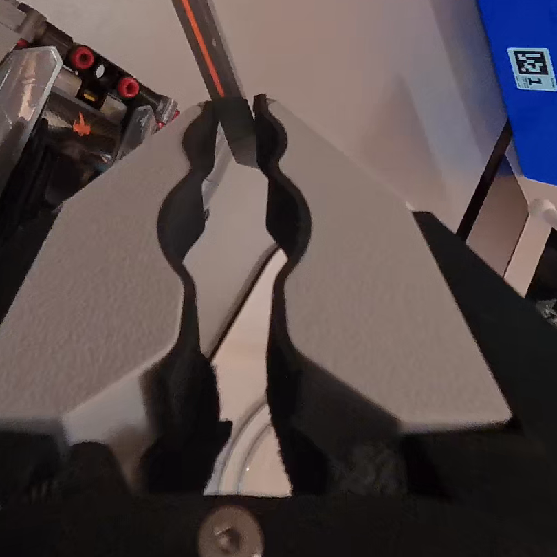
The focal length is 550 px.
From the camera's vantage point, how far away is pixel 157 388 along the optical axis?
0.240 feet

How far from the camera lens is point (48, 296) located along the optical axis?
0.078 m

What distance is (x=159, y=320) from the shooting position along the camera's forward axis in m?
0.077

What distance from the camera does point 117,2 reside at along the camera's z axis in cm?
19.8

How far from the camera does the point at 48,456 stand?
0.064 m

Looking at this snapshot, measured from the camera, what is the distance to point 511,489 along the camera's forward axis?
65mm

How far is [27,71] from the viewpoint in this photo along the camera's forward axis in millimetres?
124

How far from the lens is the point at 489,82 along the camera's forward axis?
43.5 cm

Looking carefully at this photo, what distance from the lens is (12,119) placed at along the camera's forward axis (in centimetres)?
12.5
